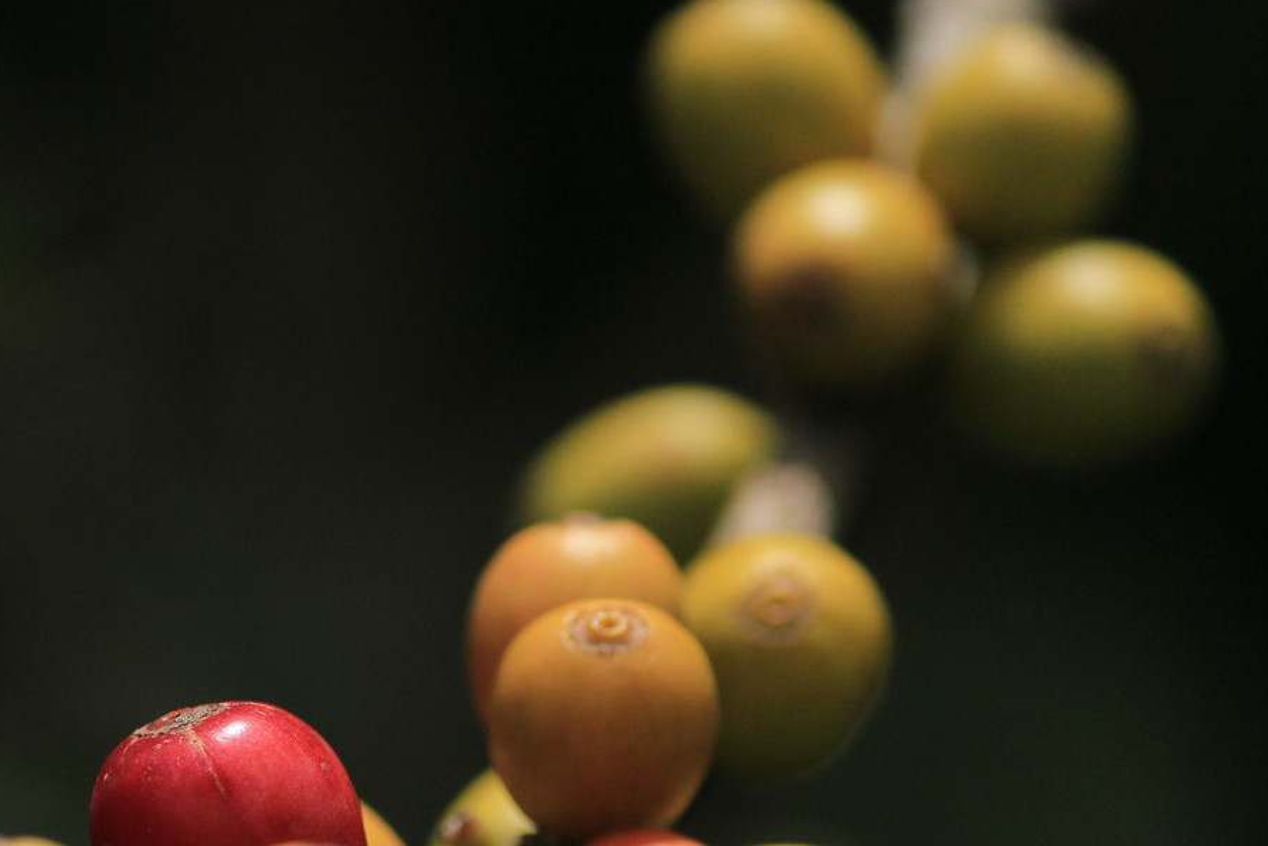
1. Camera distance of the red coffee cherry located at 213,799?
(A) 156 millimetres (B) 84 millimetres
A
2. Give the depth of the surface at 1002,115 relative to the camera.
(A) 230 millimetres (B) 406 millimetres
A
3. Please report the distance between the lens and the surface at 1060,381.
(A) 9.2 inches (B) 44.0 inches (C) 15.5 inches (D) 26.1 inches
A
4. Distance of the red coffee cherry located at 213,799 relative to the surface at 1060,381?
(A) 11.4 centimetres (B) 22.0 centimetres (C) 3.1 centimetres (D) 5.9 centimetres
A
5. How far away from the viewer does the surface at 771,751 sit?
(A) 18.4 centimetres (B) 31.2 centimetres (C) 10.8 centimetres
A
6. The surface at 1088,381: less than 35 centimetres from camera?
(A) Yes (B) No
A
